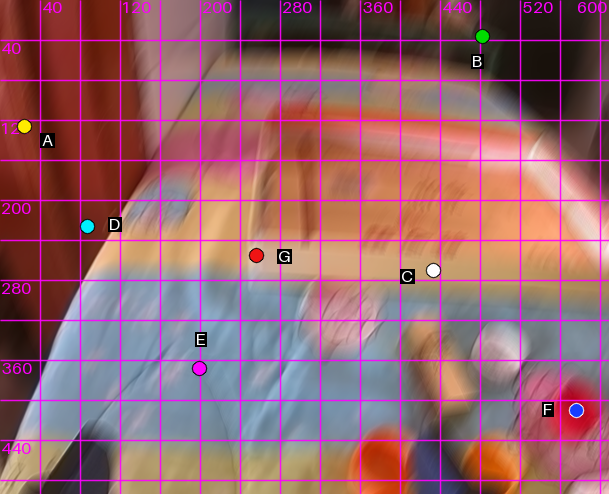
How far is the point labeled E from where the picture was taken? 0.233 m
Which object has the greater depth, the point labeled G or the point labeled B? The point labeled B
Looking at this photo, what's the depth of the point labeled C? 0.285 m
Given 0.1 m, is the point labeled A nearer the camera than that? No
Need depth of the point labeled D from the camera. 0.381 m
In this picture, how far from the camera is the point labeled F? 0.221 m
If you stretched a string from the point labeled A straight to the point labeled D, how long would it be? 0.109 m
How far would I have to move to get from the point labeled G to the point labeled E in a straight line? 0.078 m
